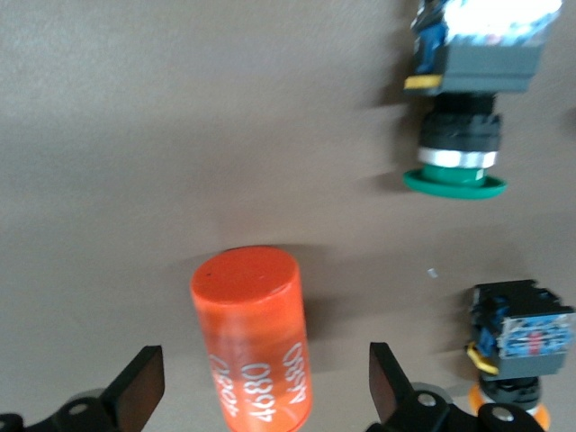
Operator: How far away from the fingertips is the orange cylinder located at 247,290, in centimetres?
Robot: 4.4
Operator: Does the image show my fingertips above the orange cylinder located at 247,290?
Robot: no
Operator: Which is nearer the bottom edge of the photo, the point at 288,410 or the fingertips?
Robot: the point at 288,410
